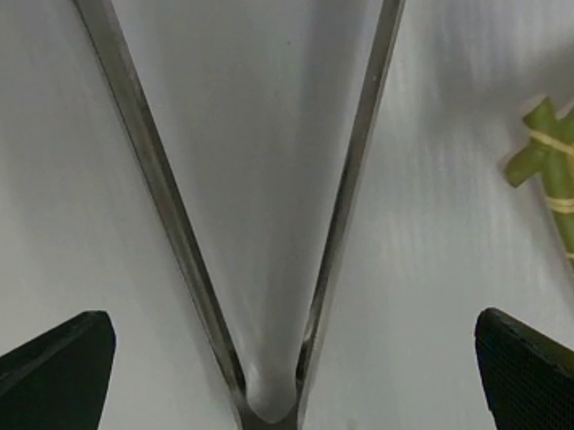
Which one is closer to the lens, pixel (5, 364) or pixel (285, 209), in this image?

pixel (5, 364)

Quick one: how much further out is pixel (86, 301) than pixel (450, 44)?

approximately 3.6 centimetres

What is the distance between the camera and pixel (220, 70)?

approximately 18.3 centimetres

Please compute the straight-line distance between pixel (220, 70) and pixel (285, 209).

approximately 4.6 centimetres

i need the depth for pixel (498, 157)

approximately 18.8 centimetres

